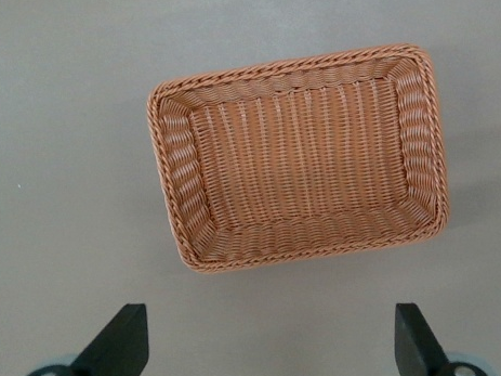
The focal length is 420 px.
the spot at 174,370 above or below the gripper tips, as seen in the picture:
below
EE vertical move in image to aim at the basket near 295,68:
up
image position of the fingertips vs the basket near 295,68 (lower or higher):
lower
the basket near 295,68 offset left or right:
right 0.006 m
